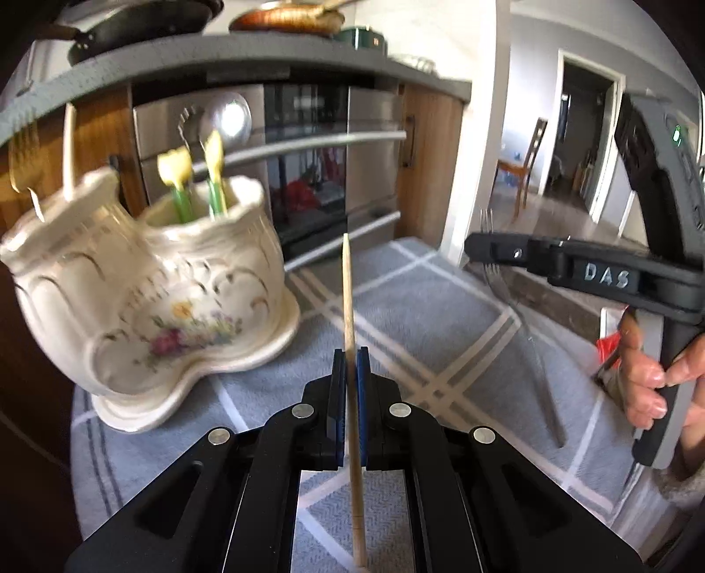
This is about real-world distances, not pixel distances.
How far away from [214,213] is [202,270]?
0.185 feet

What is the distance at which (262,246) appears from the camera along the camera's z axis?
0.142 metres

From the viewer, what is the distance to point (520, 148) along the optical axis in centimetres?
252.9

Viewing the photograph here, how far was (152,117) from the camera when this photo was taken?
217 mm

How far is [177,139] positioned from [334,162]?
314 mm

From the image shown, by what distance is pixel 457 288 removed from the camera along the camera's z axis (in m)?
0.268

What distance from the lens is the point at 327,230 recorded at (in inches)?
22.98

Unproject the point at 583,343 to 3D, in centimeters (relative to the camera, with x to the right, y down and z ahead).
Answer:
(99.4, 22.5, 84.0)

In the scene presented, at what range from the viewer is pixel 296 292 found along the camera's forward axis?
25.5 centimetres

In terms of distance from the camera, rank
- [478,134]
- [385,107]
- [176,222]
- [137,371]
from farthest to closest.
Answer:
[478,134], [385,107], [176,222], [137,371]

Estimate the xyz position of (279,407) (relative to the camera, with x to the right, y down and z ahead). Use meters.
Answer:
(-0.048, 0.077, 0.164)

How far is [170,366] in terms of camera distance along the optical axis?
0.133 metres

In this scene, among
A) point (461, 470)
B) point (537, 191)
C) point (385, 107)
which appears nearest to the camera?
point (461, 470)

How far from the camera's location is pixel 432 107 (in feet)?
2.144

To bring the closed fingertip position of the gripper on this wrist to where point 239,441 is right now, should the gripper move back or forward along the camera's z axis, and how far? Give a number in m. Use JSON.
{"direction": "back", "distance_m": 0.064}

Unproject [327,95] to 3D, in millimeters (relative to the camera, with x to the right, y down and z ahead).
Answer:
(-46, -360, 404)

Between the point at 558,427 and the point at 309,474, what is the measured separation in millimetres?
182

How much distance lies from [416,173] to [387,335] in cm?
68.1

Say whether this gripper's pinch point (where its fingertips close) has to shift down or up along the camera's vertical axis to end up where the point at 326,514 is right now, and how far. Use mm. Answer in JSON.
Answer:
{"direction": "down", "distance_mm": 87}

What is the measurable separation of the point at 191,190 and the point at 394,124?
580 mm

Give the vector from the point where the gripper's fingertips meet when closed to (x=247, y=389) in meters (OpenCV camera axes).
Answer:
(-0.073, 0.034, 0.041)

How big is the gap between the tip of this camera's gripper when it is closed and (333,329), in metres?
0.093

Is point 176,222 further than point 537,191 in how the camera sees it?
No

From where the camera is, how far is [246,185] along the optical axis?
155mm

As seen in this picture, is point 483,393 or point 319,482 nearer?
point 319,482

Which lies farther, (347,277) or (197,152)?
(197,152)

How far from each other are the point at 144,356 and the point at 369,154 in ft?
1.938
